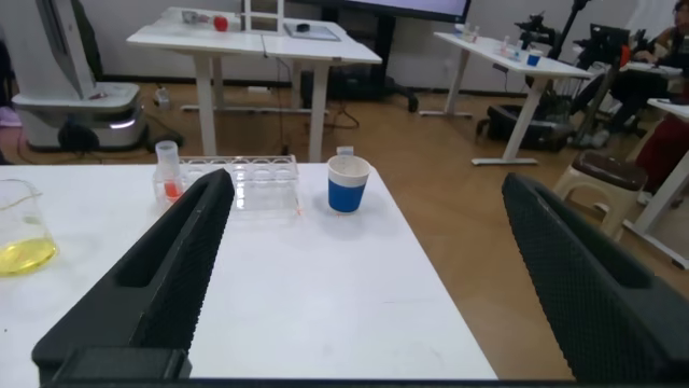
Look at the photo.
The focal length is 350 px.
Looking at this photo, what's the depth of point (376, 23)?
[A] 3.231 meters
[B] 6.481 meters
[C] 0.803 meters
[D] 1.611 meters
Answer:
A
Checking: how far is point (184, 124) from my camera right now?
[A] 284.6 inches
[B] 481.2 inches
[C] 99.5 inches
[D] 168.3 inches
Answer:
C
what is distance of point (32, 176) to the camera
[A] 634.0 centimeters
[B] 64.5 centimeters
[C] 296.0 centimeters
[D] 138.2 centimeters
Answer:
B
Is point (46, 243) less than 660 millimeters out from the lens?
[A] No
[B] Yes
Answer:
B
